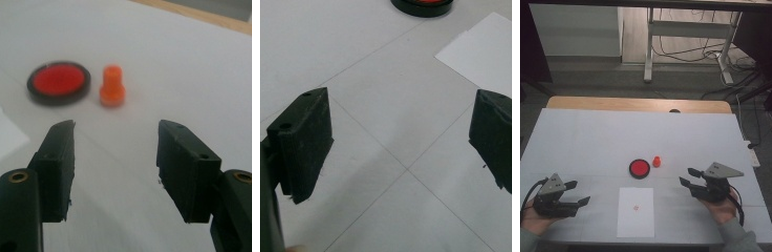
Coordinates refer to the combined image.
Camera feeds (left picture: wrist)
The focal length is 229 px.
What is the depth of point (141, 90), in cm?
24.4
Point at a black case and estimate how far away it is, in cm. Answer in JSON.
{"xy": [59, 82], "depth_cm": 24.1}
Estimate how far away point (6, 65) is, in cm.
29.4
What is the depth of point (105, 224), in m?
0.149
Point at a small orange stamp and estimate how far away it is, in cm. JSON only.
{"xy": [112, 87], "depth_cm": 21.8}
